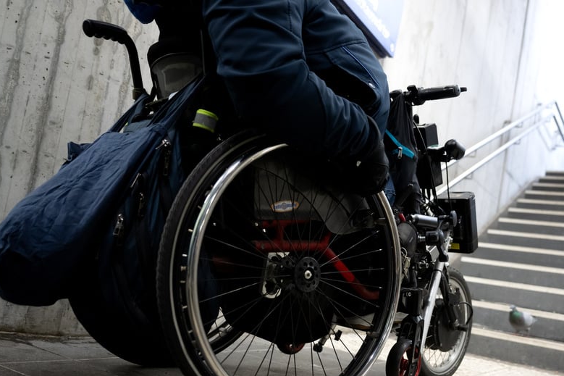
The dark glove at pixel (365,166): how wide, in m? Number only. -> 0.122
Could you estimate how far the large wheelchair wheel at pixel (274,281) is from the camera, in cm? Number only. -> 149.9
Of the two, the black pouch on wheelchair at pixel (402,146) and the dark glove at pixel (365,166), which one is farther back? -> black pouch on wheelchair
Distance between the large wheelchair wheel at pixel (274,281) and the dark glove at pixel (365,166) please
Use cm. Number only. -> 30.3
